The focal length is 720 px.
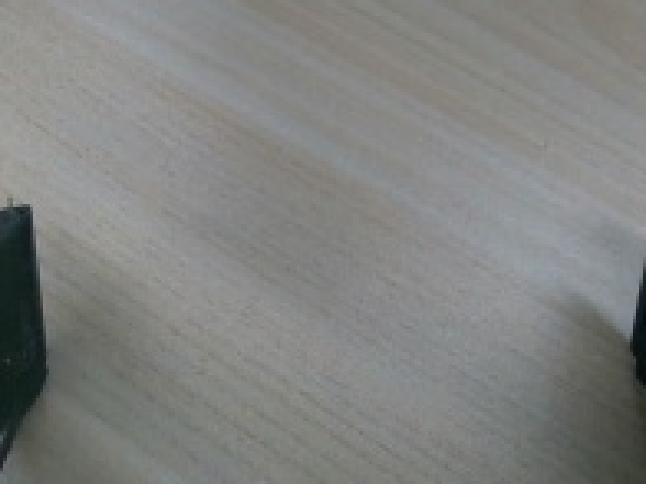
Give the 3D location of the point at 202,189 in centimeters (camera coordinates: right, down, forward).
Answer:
(-1.9, -0.8, 11.3)

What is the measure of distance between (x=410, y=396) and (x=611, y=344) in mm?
30

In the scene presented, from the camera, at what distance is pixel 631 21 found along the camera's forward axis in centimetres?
13.3

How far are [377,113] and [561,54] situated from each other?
3.6 cm

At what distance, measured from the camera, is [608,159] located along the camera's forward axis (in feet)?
0.392

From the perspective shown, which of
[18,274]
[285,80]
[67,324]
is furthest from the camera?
[285,80]

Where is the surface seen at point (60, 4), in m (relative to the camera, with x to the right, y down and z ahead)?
(-0.048, -0.044, 0.127)

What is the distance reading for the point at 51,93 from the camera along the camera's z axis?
0.119m

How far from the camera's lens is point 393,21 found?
0.424 feet

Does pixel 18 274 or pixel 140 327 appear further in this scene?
pixel 140 327

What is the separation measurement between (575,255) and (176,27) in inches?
3.06

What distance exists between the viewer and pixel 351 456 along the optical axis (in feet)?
0.320

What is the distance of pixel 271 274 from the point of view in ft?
0.353

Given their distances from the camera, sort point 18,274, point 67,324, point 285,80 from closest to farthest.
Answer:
point 18,274
point 67,324
point 285,80

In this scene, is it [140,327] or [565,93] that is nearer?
[140,327]

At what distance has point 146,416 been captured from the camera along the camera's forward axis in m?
0.098

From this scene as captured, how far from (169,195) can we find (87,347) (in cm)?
2.6

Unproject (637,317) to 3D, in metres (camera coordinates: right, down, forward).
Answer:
(0.042, 0.010, 0.100)

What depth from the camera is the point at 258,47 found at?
125mm

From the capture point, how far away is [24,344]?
8.0 centimetres

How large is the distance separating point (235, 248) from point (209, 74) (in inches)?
1.32

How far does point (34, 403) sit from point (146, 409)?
15 mm

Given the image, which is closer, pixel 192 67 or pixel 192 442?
pixel 192 442
